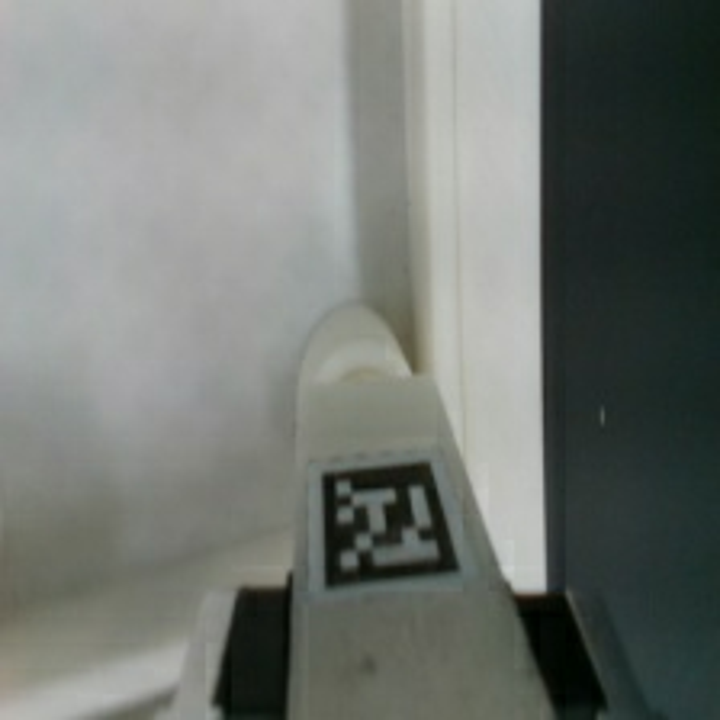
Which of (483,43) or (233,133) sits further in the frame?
(233,133)

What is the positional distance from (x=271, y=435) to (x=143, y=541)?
0.041 m

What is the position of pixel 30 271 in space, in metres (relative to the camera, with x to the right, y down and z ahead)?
(-0.089, -0.012, 0.136)

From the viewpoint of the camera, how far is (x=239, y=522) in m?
0.154

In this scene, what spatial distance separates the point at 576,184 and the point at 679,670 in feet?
0.363

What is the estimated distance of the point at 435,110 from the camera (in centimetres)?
11.9

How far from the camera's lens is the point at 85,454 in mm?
144

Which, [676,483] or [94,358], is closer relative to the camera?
[94,358]

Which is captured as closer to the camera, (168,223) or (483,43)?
(483,43)

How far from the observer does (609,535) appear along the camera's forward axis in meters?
0.174

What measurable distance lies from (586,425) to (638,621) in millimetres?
48

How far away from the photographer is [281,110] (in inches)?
5.52

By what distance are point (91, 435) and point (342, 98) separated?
0.291ft

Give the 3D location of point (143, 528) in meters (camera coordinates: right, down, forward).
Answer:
(-0.065, 0.029, 0.150)

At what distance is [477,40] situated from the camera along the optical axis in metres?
0.118

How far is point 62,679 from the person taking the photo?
147mm

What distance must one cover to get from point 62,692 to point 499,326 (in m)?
0.136

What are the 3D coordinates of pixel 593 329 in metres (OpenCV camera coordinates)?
(0.073, -0.005, 0.164)

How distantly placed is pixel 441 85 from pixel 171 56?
0.071 meters

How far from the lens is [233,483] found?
15.2 cm

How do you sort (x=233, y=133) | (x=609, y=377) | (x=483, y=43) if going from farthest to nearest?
(x=609, y=377), (x=233, y=133), (x=483, y=43)

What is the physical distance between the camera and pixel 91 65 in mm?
132

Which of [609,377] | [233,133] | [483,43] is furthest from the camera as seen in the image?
[609,377]
